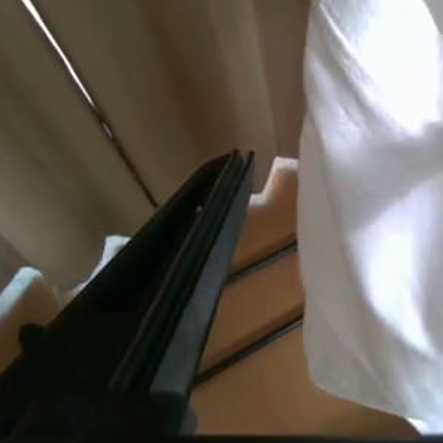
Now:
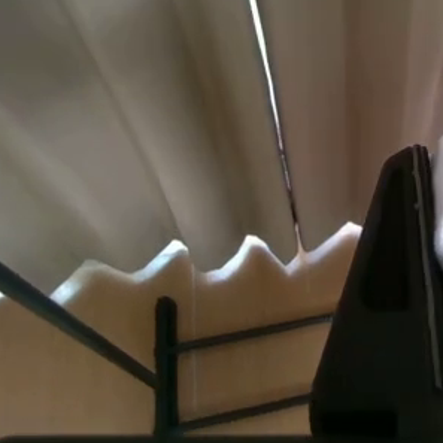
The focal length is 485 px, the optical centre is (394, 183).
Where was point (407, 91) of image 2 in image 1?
[223, 39]
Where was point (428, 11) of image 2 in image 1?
out of view
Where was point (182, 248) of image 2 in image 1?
[35, 272]
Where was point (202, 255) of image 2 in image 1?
[59, 273]
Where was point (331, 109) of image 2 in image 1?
[146, 75]
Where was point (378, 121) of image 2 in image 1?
[202, 78]
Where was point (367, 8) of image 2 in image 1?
out of view
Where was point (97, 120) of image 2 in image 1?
out of view
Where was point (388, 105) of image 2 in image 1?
[207, 58]
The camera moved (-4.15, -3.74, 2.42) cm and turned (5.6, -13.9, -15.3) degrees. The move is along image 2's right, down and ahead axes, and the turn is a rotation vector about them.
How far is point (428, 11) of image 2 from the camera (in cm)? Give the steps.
Same point in image 1: out of view, so can't triangulate
Estimated depth ≈ 64.9 cm
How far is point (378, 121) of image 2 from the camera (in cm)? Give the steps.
Same point in image 1: (202, 78)
Lens distortion: small
Without the rotation = (202, 78) rotated by (-5.6, 13.9, 15.3) degrees = (355, 103)
Shift in x = 355 - 378 = -23 px
Pixels from centre = 355 - 394 = -39 px
Depth = (focal length × move right - pixels from centre × move ahead) / shift = (485 × (-4.15) - (-39) × 2.42) / (-23) = (-2012.75 - (-94.38)) / (-23) = -1918.37 / (-23) = 83.4 cm
